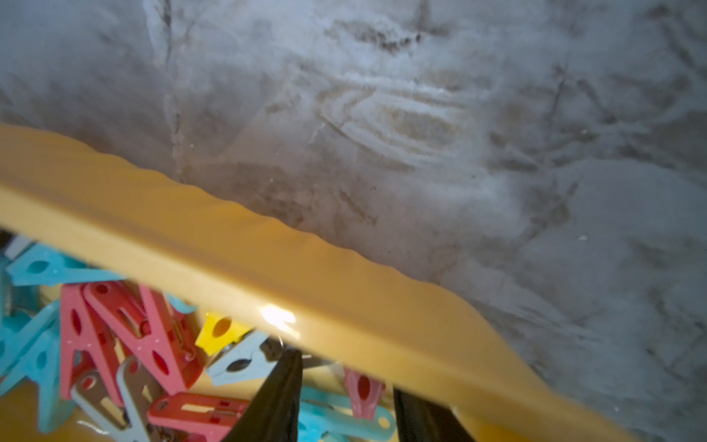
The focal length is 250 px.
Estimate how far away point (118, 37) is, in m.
0.093
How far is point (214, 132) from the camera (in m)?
0.097
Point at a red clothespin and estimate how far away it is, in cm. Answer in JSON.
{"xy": [158, 336], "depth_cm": 9.8}
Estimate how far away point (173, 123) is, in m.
0.098
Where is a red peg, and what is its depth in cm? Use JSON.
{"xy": [87, 336], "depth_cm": 10.3}
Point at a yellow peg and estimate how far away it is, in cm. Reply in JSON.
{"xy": [222, 332], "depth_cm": 10.3}
